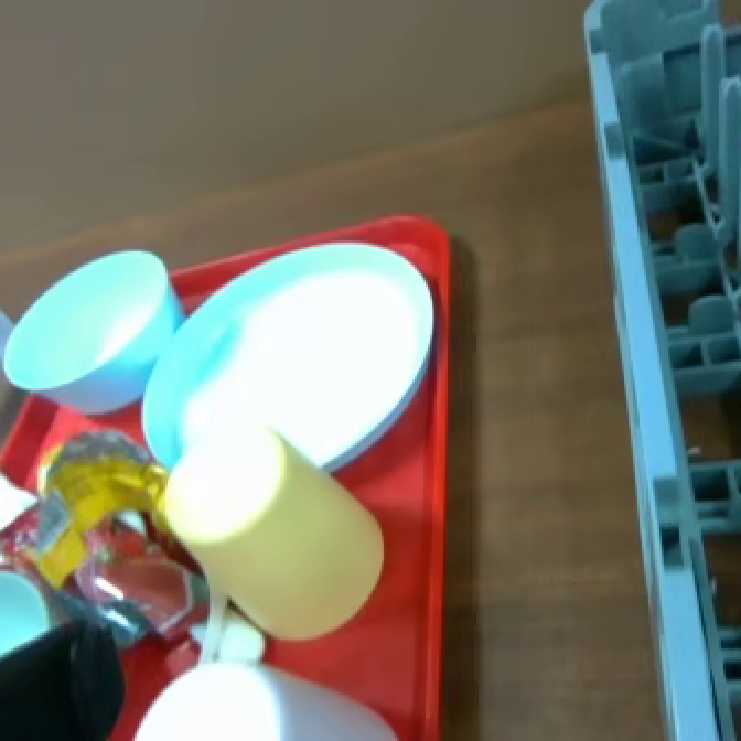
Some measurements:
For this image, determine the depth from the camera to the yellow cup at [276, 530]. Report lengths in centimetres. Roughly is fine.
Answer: Roughly 28 centimetres.
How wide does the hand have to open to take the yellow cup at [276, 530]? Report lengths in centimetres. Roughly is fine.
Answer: Probably around 6 centimetres.
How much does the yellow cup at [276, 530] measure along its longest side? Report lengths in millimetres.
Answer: 101 millimetres.
